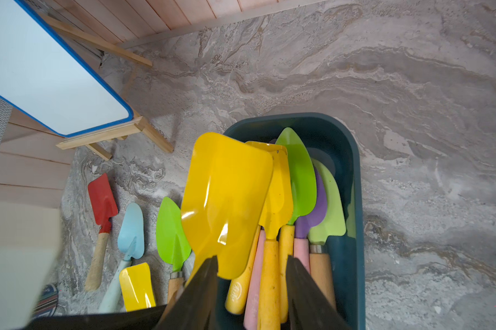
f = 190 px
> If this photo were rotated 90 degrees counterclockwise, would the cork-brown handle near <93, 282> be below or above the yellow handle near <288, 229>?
Below
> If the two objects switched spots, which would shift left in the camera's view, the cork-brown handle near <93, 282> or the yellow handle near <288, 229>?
The yellow handle
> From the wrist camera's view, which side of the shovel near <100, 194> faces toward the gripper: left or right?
Right
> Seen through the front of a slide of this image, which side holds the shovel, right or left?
Left
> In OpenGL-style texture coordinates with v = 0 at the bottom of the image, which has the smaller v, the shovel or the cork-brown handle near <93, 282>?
The cork-brown handle
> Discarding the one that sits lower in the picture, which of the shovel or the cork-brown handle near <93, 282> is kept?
The shovel
